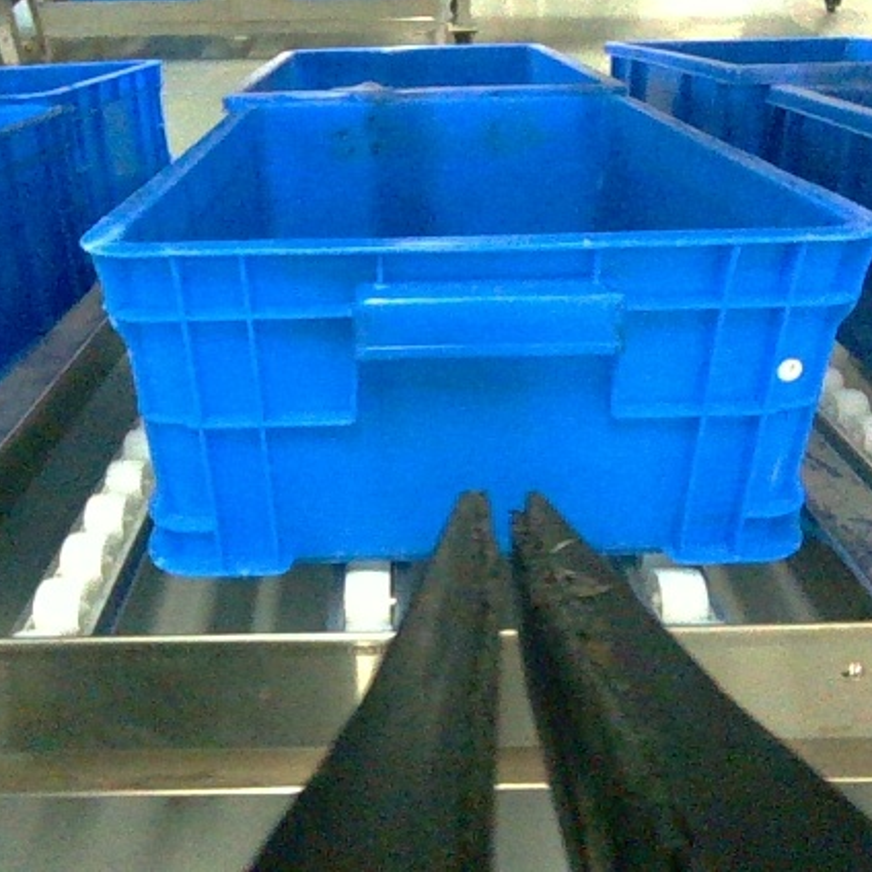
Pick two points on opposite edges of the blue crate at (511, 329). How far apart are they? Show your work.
Real size ~ 29.2 cm
Endpoints: (126, 339), (838, 322)
Size in the image = sqrt((838 - 126)**2 + (339 - 322)**2) = 712 px
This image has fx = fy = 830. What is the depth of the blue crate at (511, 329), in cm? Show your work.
Distance from the camera = focal length * real size / size in the image = 830 * 29.2 / 712 = 34.0 cm
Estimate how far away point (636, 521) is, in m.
0.39
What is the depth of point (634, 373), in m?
0.34
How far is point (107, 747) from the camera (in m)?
0.36
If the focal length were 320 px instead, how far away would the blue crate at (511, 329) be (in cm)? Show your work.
Distance from the camera = focal length * real size / size in the image = 320 * 29.2 / 712 = 13.1 cm
